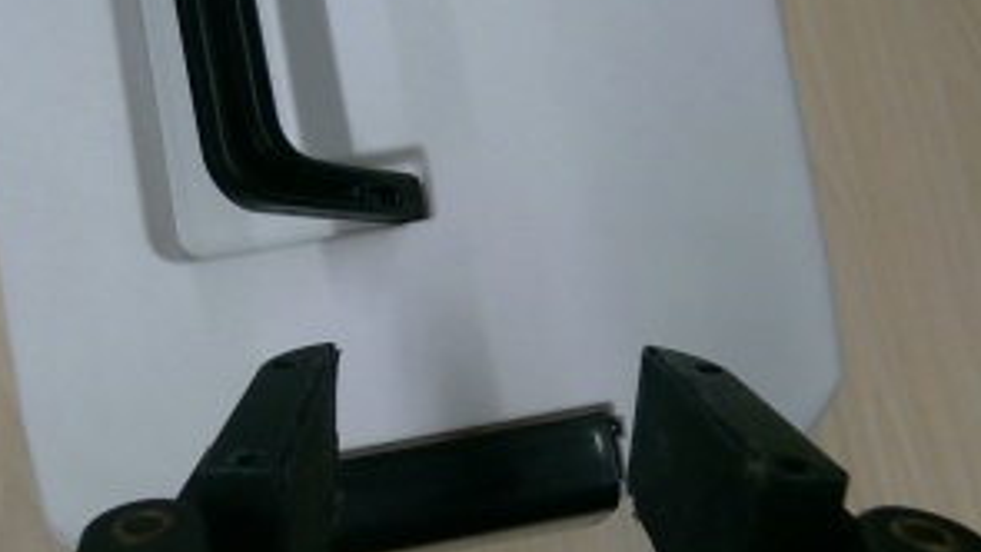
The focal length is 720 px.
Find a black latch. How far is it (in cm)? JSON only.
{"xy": [467, 483], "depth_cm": 14.8}
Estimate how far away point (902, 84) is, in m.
0.304
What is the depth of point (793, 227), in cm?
15.2
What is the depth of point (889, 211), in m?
0.301
